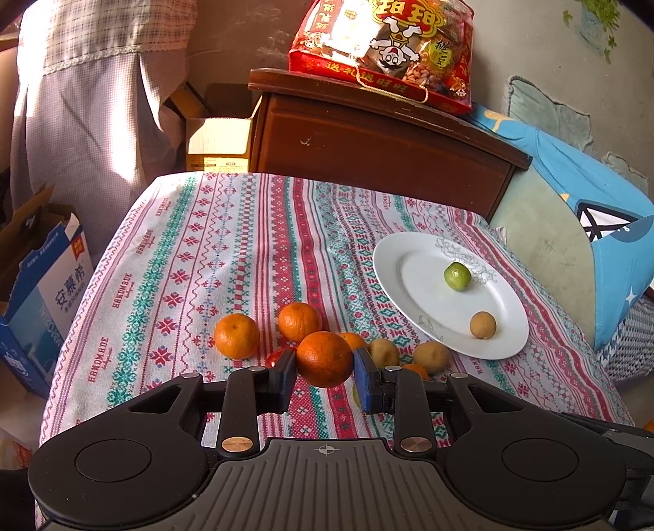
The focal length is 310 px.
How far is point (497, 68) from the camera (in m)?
0.64
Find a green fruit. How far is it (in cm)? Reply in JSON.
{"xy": [457, 275], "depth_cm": 32.3}
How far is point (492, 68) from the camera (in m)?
0.64
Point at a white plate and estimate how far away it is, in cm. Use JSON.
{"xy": [409, 262], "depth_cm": 35.3}
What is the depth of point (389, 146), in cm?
43.0
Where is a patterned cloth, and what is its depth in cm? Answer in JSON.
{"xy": [209, 246], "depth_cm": 29.9}
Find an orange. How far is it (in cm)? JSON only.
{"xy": [323, 358], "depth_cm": 14.0}
